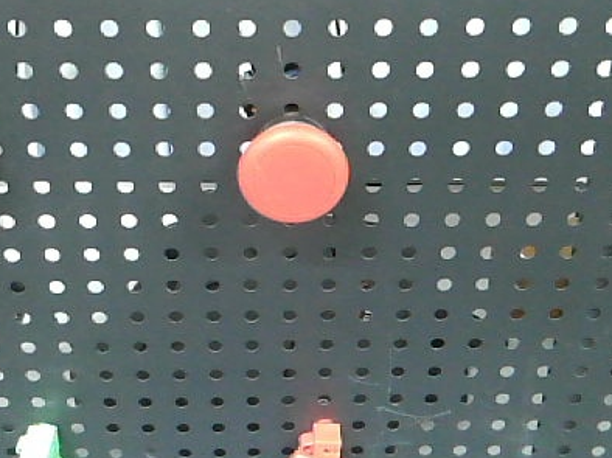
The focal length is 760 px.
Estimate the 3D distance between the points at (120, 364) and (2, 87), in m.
0.132
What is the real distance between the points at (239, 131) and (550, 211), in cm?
12.6
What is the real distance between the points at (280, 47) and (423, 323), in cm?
13.6
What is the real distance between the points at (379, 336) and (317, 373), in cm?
3.3
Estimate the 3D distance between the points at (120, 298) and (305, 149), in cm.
11.1
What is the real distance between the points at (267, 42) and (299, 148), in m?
0.039
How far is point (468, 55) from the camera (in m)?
0.268
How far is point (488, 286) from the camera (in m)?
0.315
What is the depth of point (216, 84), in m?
0.274
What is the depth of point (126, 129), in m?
0.280
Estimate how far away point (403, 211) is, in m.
0.295
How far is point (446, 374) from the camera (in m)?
0.337
